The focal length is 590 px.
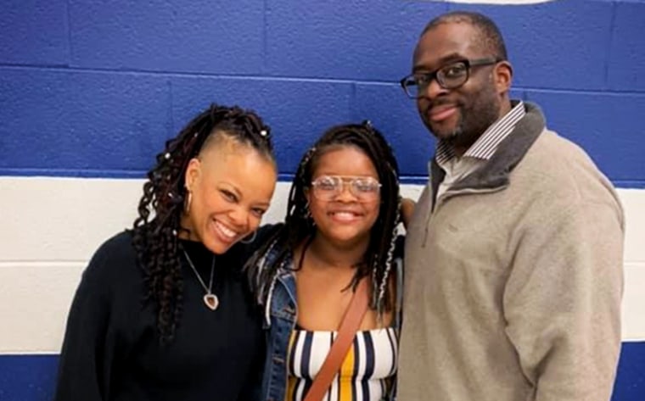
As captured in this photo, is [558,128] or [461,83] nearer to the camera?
[461,83]

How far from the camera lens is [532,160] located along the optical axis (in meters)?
1.22

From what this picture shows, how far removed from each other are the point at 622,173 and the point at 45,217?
1768mm

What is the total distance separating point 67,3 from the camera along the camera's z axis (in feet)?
5.14

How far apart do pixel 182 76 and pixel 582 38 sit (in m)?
1.22

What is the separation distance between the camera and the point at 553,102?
72.3 inches

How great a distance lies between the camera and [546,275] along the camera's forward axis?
114 cm

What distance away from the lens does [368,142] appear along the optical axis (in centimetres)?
150

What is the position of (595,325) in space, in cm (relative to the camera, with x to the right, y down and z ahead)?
(52, 24, 113)

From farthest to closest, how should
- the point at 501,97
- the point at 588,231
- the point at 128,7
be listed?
the point at 128,7 → the point at 501,97 → the point at 588,231

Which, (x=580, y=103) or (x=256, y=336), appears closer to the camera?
(x=256, y=336)

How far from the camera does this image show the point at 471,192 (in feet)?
4.15

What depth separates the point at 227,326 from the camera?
1342 mm

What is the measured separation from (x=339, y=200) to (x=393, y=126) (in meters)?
0.45

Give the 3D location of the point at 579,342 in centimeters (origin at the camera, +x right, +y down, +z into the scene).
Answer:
(48, 27, 111)

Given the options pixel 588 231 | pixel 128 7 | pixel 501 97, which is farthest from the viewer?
pixel 128 7

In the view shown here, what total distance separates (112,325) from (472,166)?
854mm

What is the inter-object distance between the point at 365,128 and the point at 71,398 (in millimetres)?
936

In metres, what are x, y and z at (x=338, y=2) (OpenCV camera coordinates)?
(0.05, -0.57, 1.69)

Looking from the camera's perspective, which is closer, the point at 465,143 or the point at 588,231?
the point at 588,231

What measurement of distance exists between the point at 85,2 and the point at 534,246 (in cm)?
129

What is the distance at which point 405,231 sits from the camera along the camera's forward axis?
1.65 metres

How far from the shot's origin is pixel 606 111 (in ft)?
6.12
